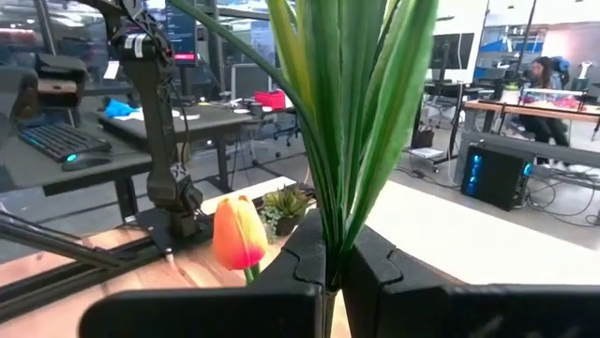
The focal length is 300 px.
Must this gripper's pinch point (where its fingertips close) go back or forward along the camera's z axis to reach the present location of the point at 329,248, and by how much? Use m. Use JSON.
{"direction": "back", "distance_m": 0.024}

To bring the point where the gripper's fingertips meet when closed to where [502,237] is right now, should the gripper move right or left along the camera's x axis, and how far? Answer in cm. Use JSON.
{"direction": "right", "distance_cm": 27.4}

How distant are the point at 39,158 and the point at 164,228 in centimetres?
63.2

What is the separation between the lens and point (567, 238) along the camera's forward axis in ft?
7.30

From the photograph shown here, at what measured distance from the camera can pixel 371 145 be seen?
80mm

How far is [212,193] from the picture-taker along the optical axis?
2.77m

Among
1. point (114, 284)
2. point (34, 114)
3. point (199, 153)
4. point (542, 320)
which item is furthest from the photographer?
point (199, 153)

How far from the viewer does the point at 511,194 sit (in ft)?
8.27

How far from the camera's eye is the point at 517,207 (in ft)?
8.61

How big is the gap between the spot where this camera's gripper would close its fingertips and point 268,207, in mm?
582

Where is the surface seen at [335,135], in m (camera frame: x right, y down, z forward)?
(0.008, -0.009, 0.080)

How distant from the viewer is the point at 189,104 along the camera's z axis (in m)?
1.47

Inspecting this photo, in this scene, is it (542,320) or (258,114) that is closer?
(542,320)

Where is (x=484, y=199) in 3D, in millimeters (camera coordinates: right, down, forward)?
(1619, 279, 2733)

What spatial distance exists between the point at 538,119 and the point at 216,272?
3178 mm

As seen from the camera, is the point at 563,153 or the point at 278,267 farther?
the point at 563,153

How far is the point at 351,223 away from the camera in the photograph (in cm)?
8.5

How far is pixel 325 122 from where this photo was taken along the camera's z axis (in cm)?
7.9

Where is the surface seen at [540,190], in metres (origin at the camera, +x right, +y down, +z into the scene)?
(2.315, 0.211, 2.956)

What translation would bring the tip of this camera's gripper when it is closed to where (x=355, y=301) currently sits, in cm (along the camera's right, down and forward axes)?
(0.2, 1.5, -3.3)

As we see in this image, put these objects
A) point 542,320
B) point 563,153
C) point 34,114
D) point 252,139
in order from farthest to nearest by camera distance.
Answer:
point 252,139, point 563,153, point 34,114, point 542,320

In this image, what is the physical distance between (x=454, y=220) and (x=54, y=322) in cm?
64.2

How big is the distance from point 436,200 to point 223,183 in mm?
2504

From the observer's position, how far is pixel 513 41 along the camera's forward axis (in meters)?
3.97

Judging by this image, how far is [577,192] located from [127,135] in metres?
3.77

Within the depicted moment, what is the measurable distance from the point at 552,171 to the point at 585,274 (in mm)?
3007

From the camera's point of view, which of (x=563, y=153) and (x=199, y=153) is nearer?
(x=563, y=153)
